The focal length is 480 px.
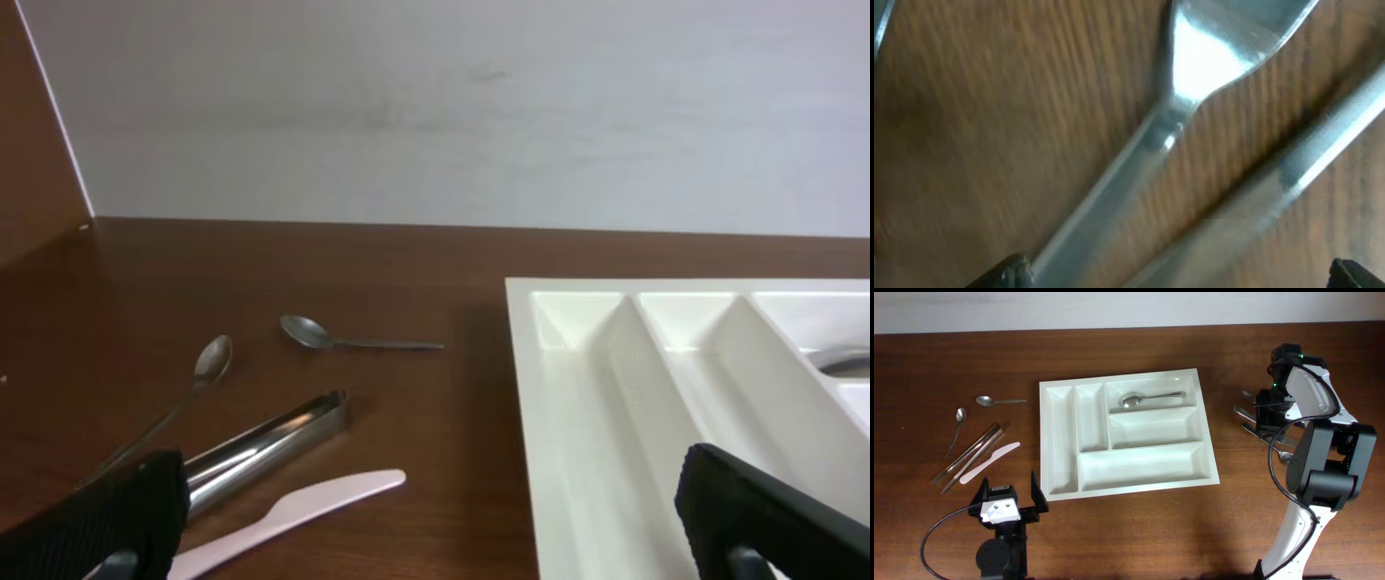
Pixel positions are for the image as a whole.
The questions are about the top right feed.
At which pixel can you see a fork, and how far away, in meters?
[1225, 4], 0.095 meters

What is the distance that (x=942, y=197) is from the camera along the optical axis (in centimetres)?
12.3

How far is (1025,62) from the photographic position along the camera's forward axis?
106 mm

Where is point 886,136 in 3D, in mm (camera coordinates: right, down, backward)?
(-56, -2, -117)

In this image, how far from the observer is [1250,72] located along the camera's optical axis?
101mm

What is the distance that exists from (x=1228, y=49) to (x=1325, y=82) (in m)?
0.024

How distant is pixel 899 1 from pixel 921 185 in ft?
0.146

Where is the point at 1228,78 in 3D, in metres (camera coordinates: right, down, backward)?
(0.022, -0.014, -0.101)

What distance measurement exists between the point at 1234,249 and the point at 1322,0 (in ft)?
0.217

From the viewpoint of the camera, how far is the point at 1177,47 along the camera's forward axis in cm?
9.9

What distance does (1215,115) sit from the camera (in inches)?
4.27

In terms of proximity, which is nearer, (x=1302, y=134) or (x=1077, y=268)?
(x=1302, y=134)

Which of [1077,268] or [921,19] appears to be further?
[1077,268]

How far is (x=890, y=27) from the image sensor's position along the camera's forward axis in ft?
0.344

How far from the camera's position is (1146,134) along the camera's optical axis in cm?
11.1

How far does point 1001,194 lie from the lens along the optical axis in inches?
4.80

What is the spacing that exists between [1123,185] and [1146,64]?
31 mm
